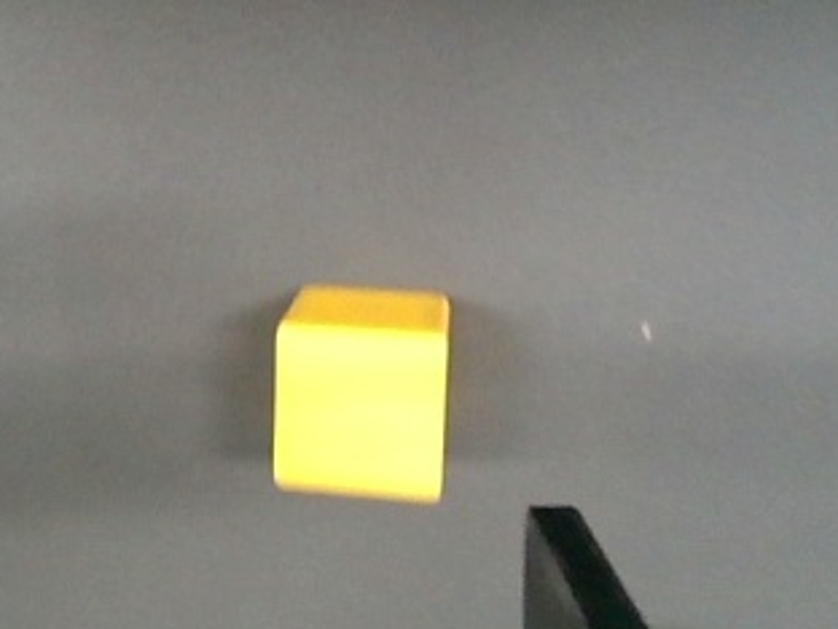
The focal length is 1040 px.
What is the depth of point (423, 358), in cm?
29.9
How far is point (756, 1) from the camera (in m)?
0.33
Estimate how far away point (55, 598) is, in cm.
36.8
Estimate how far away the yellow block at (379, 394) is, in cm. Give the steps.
Real size: about 4.9 cm
Endpoints: (275, 391), (444, 396)
Apparent size = sqrt((444 - 275)^2 + (396 - 391)^2) = 169 px
Depth = focal length * real size / apparent size = 1040 * 4.9 / 169 = 30.2 cm
